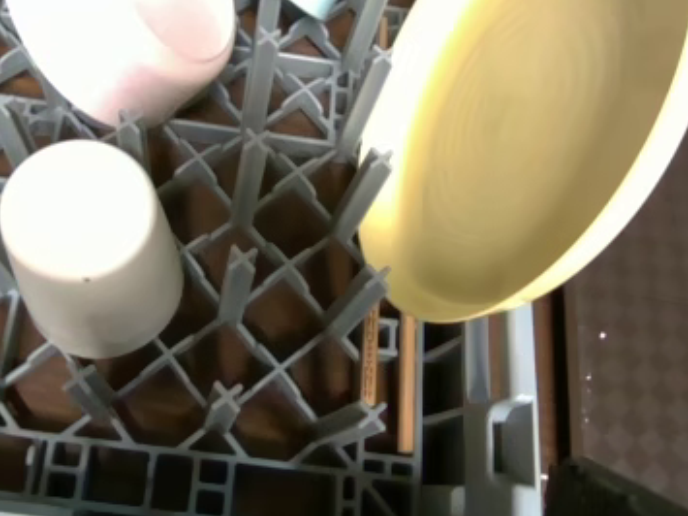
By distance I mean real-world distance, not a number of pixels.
Q: Distance, the spot at 440,293 to the spot at 448,482? Round it.
A: 0.08 m
Q: The spot at 448,482 is how far from the camera? Round it.
A: 0.28 m
Q: Camera-wise, the spot at 440,293 or the spot at 683,59, which is closer?
A: the spot at 683,59
Q: Quick one: depth of the spot at 431,53? Round it.
A: 0.33 m
